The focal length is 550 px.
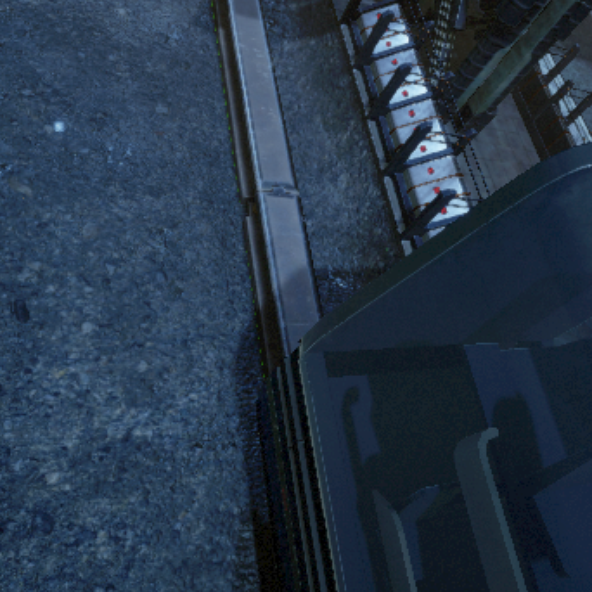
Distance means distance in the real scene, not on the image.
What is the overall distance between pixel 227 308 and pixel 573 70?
36.0 feet

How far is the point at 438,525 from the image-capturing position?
506 centimetres

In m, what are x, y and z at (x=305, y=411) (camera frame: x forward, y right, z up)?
(4.60, 0.10, -0.93)

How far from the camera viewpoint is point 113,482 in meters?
6.71

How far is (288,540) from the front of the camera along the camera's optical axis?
4.96m

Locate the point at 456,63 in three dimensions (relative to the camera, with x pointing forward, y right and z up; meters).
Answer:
(11.17, 3.41, 4.94)

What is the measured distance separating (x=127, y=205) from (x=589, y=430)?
6752 mm

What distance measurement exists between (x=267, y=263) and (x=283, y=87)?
14.1 feet

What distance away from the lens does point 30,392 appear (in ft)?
22.4

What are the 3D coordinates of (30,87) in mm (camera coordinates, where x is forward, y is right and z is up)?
(8595, -3986, 3189)

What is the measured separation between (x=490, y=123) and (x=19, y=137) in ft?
27.3

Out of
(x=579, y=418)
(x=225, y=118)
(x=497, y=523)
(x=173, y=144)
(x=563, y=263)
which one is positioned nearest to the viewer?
(x=497, y=523)

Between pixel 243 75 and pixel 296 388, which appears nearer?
pixel 296 388

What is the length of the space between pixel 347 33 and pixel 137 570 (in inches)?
363

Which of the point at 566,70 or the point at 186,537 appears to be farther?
the point at 566,70

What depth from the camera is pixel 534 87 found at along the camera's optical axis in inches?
428

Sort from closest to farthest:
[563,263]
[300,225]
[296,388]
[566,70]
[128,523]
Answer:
[563,263]
[296,388]
[128,523]
[300,225]
[566,70]

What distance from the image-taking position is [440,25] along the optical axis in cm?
932

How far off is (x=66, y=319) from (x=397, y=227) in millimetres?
4804

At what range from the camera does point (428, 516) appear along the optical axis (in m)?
4.61

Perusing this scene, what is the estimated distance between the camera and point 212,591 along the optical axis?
657cm

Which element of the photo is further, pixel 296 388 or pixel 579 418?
pixel 296 388

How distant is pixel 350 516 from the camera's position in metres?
4.05
